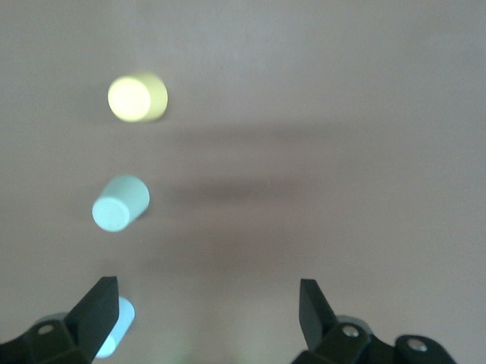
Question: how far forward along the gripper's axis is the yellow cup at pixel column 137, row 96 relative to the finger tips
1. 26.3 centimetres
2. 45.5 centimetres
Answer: 1.

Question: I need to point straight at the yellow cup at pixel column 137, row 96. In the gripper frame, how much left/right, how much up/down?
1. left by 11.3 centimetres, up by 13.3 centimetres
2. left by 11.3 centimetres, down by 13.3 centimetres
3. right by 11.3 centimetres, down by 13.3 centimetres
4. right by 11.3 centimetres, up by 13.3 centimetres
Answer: 1.

